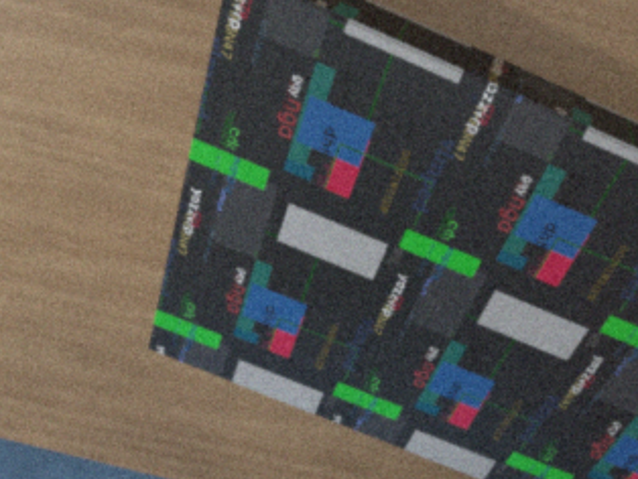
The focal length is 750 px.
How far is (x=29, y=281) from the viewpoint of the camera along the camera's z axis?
1.256 ft

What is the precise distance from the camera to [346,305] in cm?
30.6

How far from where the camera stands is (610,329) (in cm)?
27.9

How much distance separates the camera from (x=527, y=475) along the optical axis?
1.075 ft

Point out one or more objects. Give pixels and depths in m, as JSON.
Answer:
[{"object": "book", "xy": [490, 258], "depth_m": 0.278}]

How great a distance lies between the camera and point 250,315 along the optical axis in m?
0.321

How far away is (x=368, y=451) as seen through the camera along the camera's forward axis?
0.385 metres
